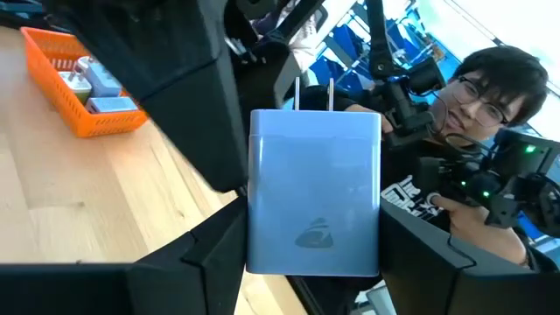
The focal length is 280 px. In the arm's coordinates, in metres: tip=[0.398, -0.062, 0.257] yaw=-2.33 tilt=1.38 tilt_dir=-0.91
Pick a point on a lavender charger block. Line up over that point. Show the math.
Lavender charger block: at (316, 192)
Spot straight below the gripper: (308, 209)
Offset right in the picture: about -0.009 m (measured parallel to the ground, though from here the point appears right of the landing spot)
Offset up in the picture: about -0.008 m (measured parallel to the ground, though from here the point appears above the landing spot)
Picture right, in the arm's axes = (cos(yaw), sin(yaw)) = (cos(-2.33), sin(-2.33)) = (-0.688, -0.725)
Picture up, in the arm's axes = (-sin(yaw), cos(yaw)) = (0.725, -0.688)
Move = offset right * picture right + offset up * picture up = -0.009 * (-0.688, -0.725) + (-0.008) * (0.725, -0.688) = (0.000, 0.012) m
Target = tip + move = (0.398, -0.062) + (0.000, 0.012) = (0.398, -0.050) m
Length of the move = sqrt(0.000^2 + 0.012^2) = 0.012 m
Already lined up (within 0.02 m)? 0.012 < 0.02, so yes
